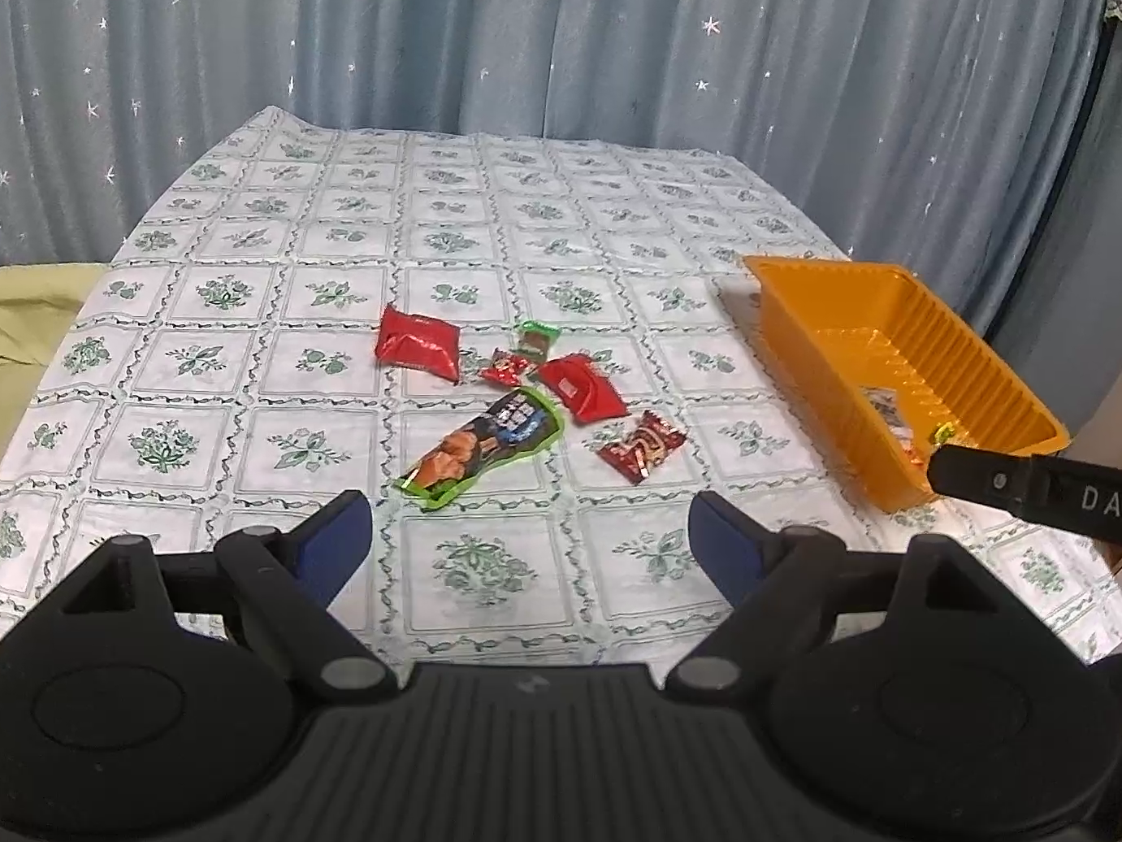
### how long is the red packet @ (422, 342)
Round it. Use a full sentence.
The physical length of the red packet @ (422, 342) comes to roughly 6 centimeters.

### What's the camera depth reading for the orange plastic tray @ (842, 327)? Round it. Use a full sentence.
The picture puts the orange plastic tray @ (842, 327) at a depth of 55 centimeters.

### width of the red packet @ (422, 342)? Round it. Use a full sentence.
Width-wise, the red packet @ (422, 342) comes in at 4 centimeters.

